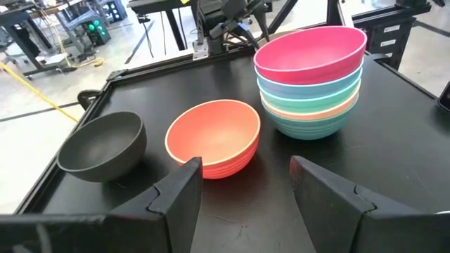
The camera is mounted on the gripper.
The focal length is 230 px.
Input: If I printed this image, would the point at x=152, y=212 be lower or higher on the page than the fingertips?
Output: lower
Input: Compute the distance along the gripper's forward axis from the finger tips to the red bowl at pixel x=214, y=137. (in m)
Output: 0.288 meters
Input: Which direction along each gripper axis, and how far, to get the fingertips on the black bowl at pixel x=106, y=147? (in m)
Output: left by 0.249 meters, down by 0.131 meters and forward by 0.310 meters
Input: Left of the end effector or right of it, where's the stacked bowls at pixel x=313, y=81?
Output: right
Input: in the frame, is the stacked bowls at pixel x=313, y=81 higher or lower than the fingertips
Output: higher
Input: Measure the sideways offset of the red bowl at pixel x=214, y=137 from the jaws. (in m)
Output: left by 0.033 meters
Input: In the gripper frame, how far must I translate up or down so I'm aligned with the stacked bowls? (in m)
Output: up by 0.015 meters
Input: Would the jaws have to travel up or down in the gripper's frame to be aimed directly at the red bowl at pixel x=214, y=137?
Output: down
